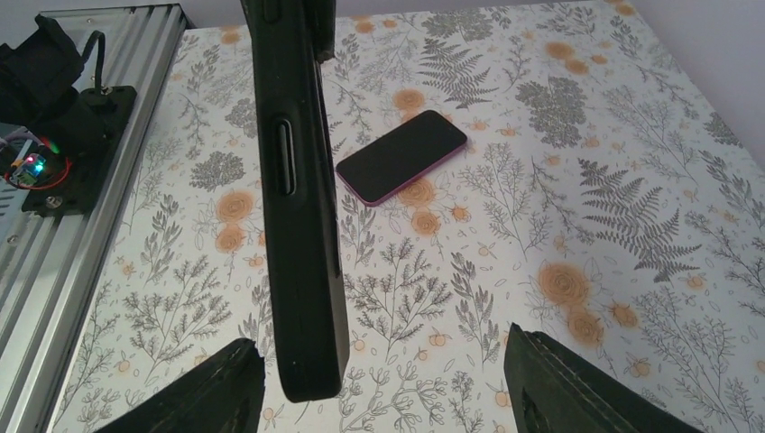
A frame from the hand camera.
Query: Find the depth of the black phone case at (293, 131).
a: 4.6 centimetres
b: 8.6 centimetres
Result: b
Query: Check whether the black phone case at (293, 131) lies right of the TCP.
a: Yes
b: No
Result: b
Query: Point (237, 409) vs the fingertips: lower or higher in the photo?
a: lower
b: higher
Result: a
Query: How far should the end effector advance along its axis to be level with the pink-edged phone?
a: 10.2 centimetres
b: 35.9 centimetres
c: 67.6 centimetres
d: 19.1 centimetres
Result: b
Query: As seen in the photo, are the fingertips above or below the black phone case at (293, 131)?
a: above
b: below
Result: b
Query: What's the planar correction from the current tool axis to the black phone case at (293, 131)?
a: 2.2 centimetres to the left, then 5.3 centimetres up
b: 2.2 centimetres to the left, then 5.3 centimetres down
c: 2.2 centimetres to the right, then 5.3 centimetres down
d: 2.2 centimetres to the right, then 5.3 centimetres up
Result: a
